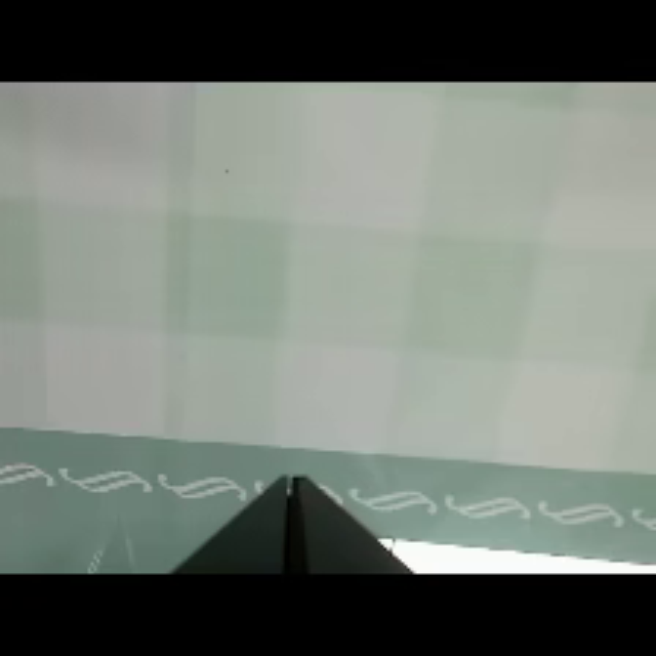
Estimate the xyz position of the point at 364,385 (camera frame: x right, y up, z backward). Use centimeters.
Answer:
(2.9, -0.7, -24.3)

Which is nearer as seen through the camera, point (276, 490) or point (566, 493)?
point (276, 490)

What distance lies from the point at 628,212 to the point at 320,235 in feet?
0.34

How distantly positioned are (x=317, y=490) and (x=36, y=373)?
116mm

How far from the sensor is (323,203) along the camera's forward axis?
22.0 centimetres

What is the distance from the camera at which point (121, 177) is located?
21.5 centimetres

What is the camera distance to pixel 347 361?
9.43 inches

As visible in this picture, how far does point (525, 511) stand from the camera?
26.2 cm

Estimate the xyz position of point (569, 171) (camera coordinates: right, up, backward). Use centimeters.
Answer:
(9.2, 6.3, -21.8)

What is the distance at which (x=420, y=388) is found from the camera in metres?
0.24

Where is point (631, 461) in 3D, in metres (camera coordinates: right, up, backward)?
(0.133, -0.037, -0.258)

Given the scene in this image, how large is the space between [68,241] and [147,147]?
4.1 centimetres

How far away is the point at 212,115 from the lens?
0.684 ft

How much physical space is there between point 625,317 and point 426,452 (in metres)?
0.09

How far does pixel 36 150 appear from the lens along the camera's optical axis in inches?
8.33

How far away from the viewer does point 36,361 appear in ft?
0.78

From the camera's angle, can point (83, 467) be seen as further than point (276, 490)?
Yes

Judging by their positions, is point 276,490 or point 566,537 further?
point 566,537

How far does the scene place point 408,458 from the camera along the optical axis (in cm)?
25.3
